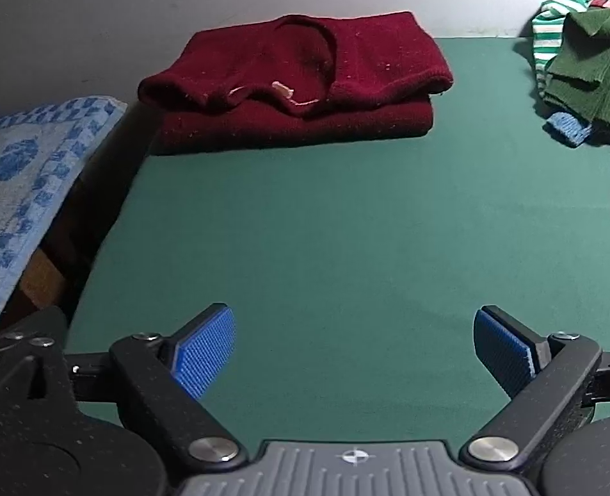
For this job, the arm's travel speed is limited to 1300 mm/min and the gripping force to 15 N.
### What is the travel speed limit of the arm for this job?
1300 mm/min

### What's the length of the vector from the spot at (228,39) to the folded maroon sweater @ (297,84)? In centimeters, please. Digits only.
11.8

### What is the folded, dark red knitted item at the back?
A sweater

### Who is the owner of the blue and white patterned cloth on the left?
The photo does not show who owns that cloth.

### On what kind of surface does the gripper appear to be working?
A flat, green-covered surface

### Quick one: depth of the spot at (278,264)? In centimeters, please. Digits only.
36.7

### Can you estimate how far the spot at (340,17) is from the spot at (278,264)? In centimeters, please. Digits only.
36.1

